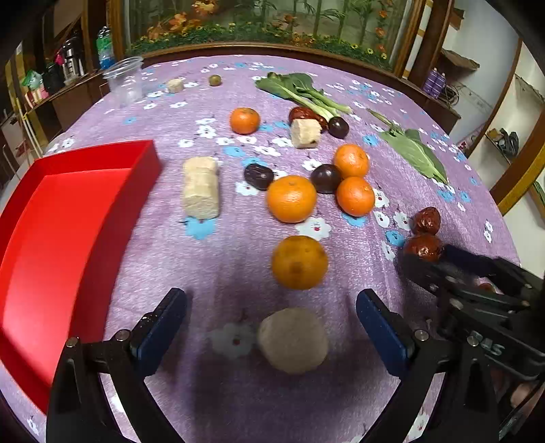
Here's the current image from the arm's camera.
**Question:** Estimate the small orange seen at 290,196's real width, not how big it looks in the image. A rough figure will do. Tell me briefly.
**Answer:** Somewhere near 3 centimeters.

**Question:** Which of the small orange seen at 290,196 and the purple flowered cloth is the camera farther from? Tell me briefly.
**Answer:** Farther: the small orange

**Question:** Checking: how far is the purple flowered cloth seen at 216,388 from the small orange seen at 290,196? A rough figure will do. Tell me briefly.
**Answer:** I'd say 13 centimeters.

